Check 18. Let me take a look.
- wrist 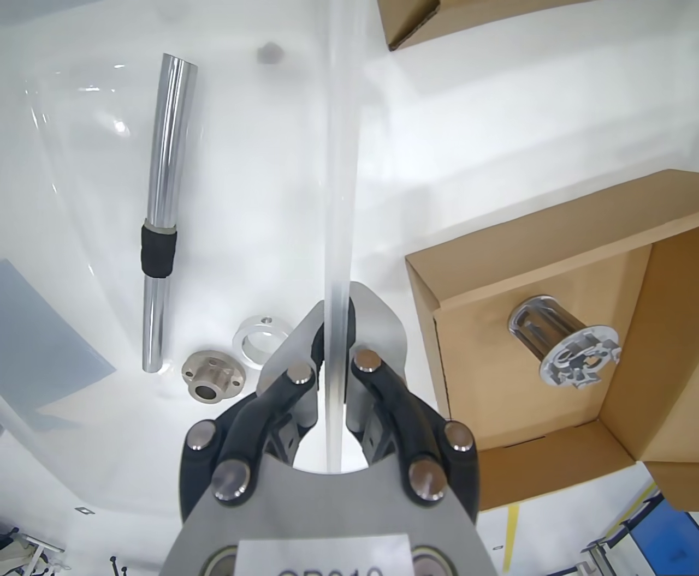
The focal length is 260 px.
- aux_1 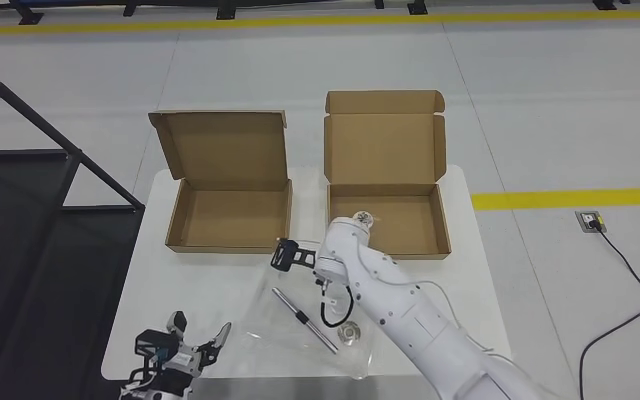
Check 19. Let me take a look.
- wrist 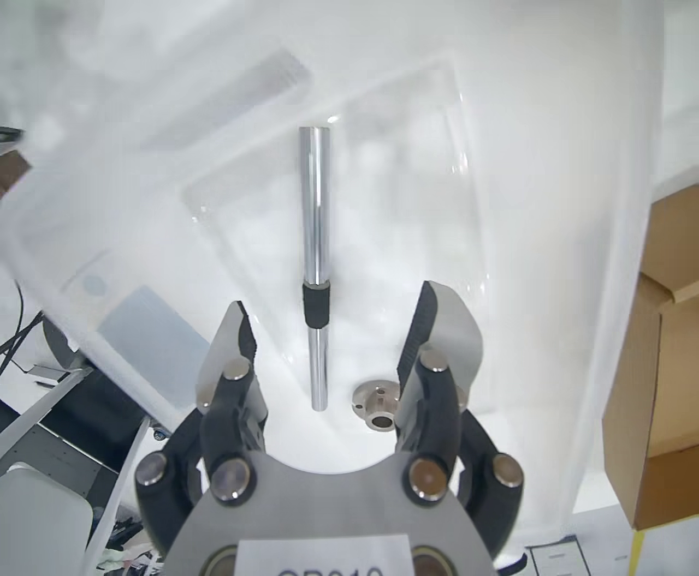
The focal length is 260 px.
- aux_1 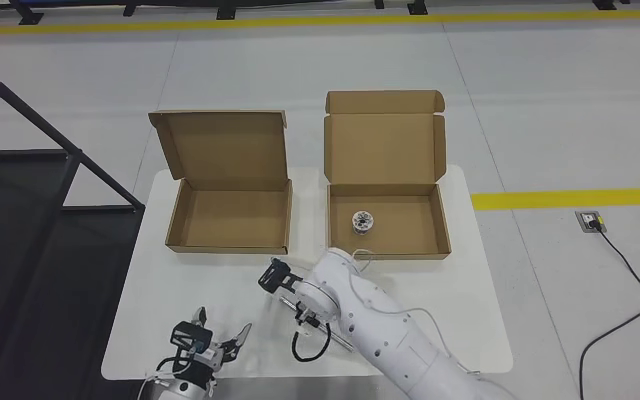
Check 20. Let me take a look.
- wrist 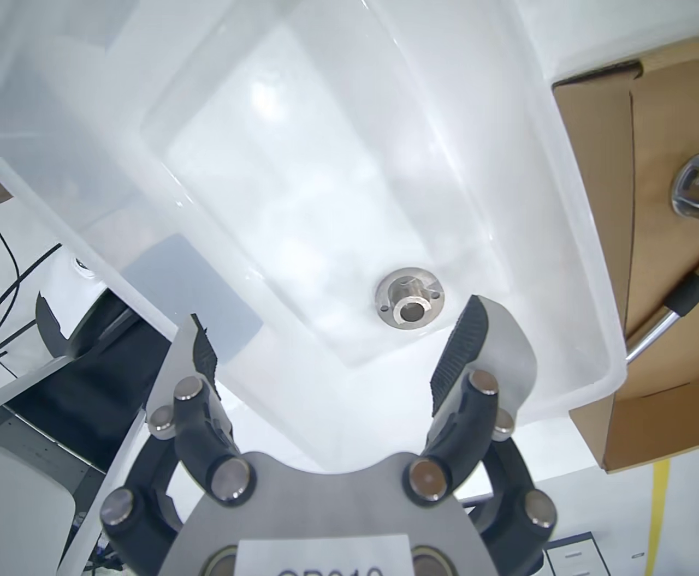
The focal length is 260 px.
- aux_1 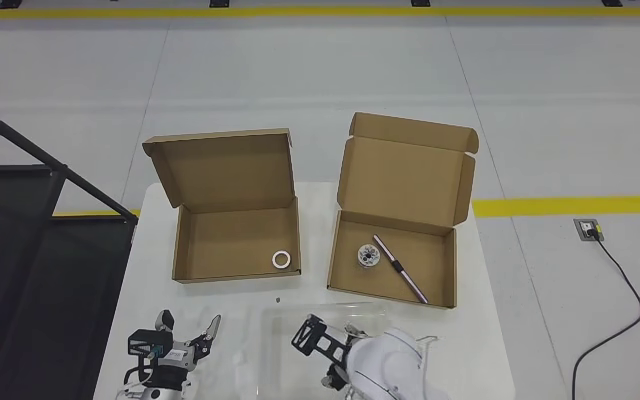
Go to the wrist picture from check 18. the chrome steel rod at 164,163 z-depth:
154 mm
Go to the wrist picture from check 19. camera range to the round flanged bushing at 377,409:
240 mm
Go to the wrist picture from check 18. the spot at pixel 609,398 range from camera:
279 mm
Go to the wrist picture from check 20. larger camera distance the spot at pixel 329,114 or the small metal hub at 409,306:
the small metal hub at 409,306
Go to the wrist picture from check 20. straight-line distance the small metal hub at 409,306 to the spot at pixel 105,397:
638 mm
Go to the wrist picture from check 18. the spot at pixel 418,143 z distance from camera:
161 mm
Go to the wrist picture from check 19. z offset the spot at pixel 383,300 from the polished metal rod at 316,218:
29 mm
